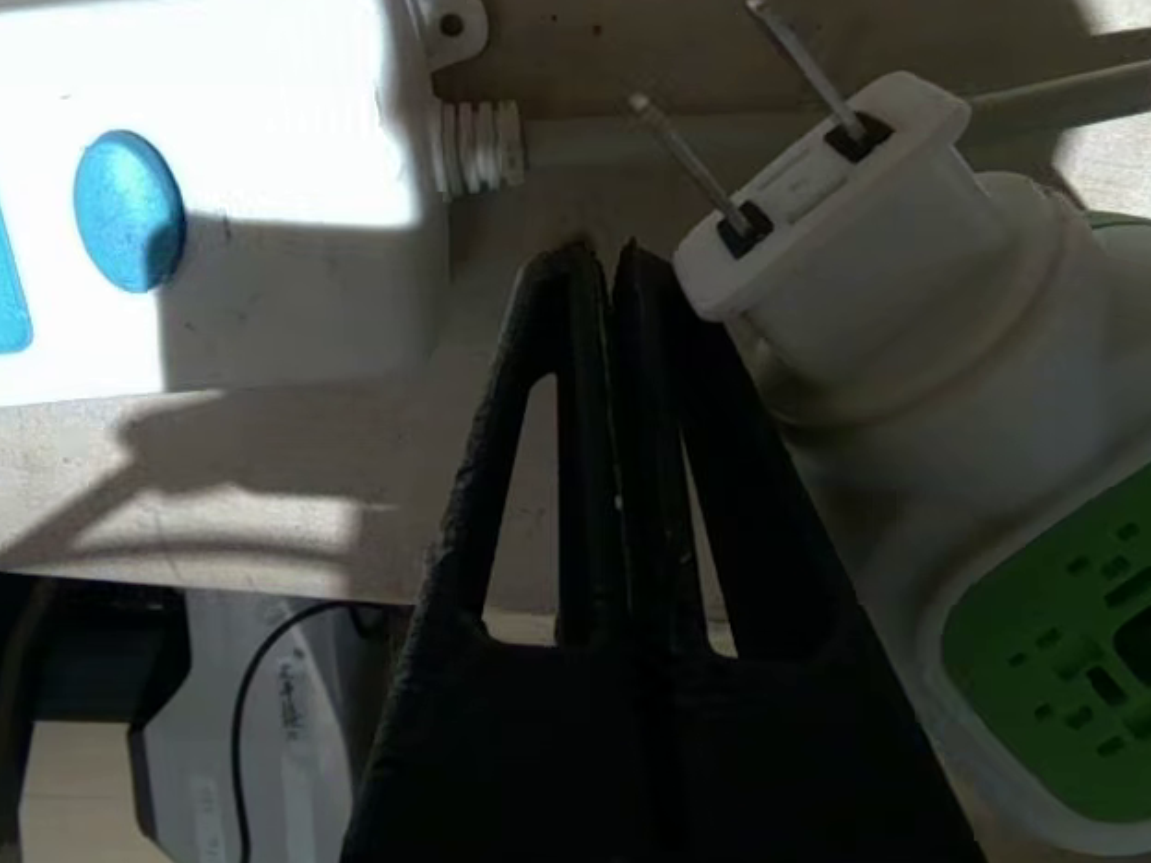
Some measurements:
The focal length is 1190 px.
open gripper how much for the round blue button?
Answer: 0.6 inches, roughly.
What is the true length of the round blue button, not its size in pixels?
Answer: Somewhere around 0.8 inches.
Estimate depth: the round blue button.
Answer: 6.0 inches.
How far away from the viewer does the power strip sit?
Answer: About 6.0 inches.
